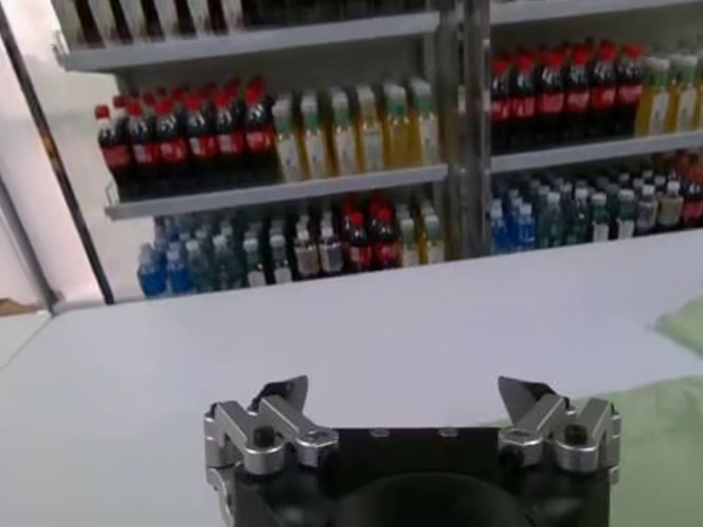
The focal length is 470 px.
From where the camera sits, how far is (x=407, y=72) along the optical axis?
143.7 cm

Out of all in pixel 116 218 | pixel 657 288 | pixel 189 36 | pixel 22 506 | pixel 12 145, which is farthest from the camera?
pixel 12 145

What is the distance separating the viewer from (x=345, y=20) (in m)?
1.125

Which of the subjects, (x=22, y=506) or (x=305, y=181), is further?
(x=305, y=181)

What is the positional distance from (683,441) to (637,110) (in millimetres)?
1208

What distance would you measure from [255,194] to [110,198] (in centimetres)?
38.4

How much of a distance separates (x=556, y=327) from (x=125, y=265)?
1.777 metres

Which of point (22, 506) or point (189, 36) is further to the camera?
point (189, 36)

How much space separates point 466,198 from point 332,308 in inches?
30.03

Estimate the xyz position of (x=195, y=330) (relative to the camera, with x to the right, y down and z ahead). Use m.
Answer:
(-0.162, 0.070, 0.501)

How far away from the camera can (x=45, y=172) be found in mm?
1798

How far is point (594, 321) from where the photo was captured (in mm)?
426

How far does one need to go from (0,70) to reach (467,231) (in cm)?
164.7

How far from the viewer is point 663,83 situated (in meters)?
1.178

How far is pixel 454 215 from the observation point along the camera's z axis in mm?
1235

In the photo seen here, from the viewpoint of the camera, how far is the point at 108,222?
178.8 centimetres

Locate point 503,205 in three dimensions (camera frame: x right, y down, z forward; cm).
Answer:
(45.3, -17.2, 138.9)

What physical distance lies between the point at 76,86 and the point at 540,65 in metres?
1.447

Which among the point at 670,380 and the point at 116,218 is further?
the point at 116,218

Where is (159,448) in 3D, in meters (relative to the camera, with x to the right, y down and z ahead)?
(-0.143, 0.139, 0.358)

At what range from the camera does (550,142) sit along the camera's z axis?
1.237 m

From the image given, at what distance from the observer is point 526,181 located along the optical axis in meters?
1.420

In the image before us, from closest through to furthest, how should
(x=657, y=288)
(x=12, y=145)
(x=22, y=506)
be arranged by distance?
(x=22, y=506) → (x=657, y=288) → (x=12, y=145)
